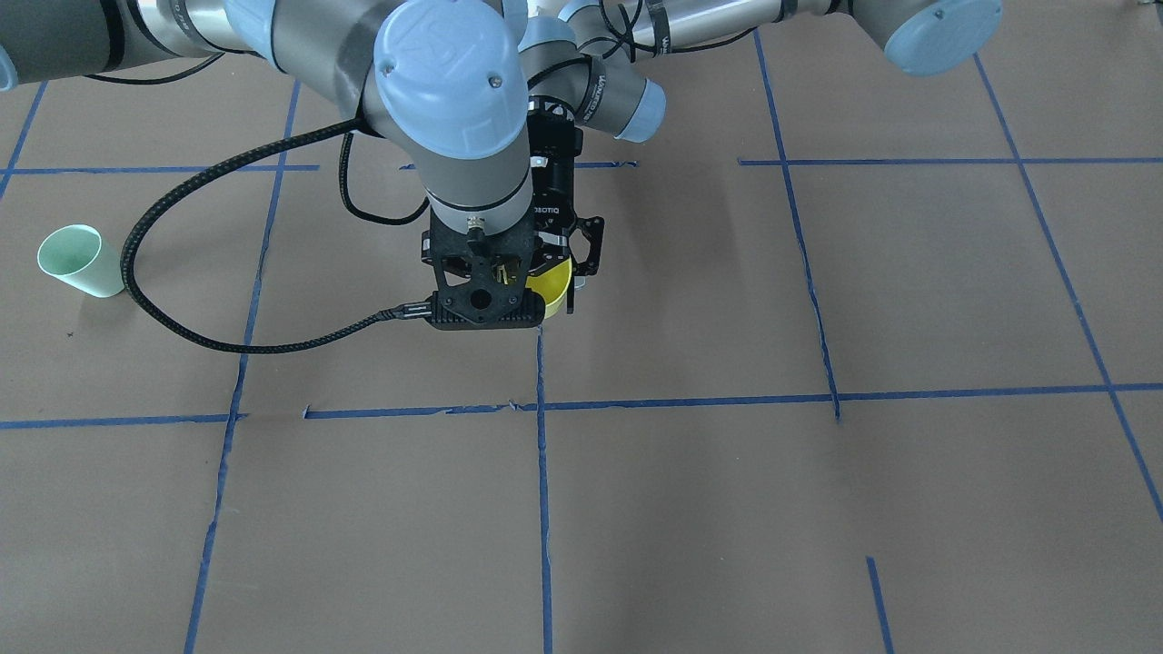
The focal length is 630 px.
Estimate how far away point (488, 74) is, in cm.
31.6
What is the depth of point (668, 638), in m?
0.727
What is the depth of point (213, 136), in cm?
99.1
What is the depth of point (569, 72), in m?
0.693
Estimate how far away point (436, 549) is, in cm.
75.7
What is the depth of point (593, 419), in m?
0.828
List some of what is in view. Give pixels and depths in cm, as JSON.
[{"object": "green plastic cup", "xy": [84, 260], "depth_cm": 82.2}, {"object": "black braided cable", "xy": [410, 310], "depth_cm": 44.6}]
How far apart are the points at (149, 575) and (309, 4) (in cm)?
69.7
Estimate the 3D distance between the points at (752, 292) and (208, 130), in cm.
88.9
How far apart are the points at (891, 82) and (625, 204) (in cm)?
55.7
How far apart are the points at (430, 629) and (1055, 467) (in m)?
0.825
